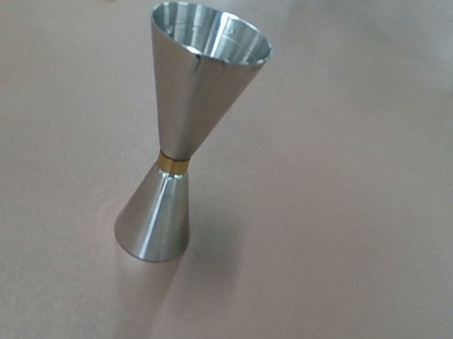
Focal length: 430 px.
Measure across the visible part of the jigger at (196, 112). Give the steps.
Real span: about 12.1 cm
Opposite edges: (171, 260), (215, 8)
Apparent span = sqrt((215 - 171)^2 + (260 - 8)^2) = 256 px
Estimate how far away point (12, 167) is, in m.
0.236
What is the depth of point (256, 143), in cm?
32.2
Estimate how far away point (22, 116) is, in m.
0.271
